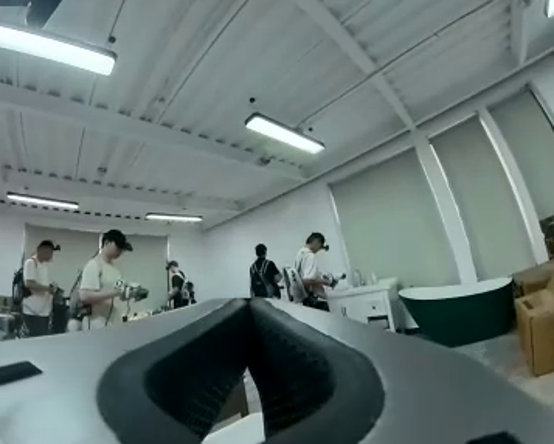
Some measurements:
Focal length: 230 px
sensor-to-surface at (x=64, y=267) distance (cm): 405
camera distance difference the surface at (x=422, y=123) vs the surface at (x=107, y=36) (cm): 196
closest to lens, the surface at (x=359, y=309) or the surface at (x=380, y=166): surface at (x=359, y=309)
